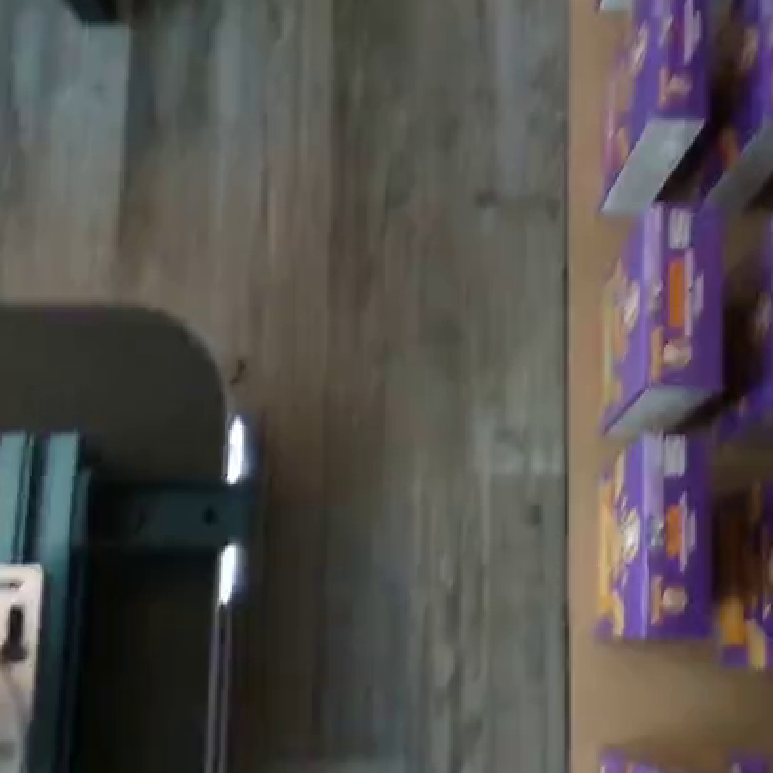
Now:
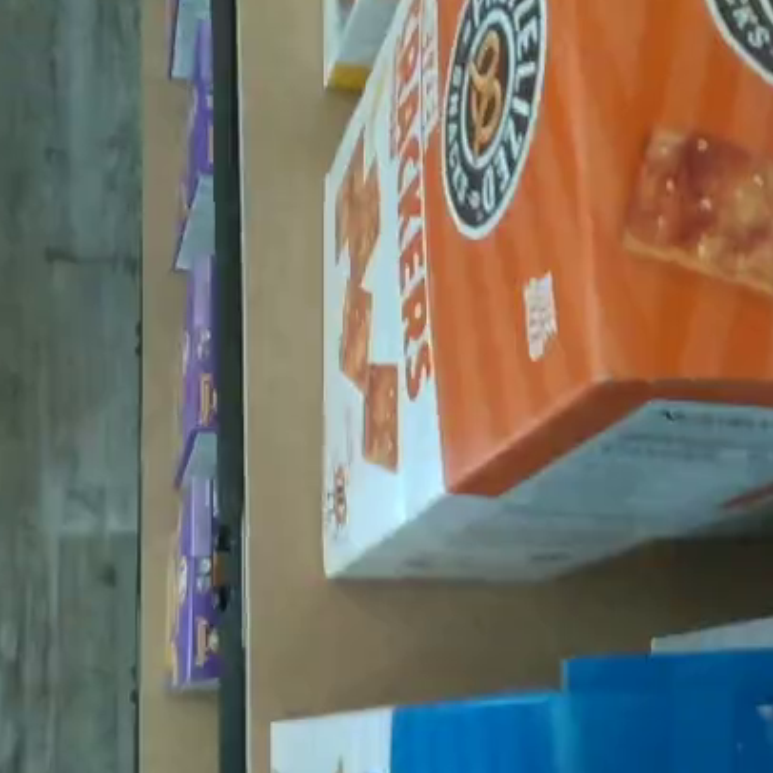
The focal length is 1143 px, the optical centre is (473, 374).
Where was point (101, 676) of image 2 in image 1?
[530, 612]
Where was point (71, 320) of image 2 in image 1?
[499, 265]
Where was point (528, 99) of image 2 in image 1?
out of view
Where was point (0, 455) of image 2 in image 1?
[438, 396]
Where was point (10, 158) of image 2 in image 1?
[442, 106]
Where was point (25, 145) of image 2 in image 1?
[456, 92]
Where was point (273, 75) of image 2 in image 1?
out of view
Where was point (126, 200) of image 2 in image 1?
[549, 144]
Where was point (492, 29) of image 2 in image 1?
out of view
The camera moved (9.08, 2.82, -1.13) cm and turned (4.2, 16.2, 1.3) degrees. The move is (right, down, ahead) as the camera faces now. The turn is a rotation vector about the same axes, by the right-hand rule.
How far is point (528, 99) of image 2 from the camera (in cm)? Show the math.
In image 1: out of view, so can't triangulate
Estimated depth ≈ 19.8 cm
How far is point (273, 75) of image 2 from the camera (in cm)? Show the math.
In image 1: out of view, so can't triangulate
Estimated depth ≈ 40.1 cm
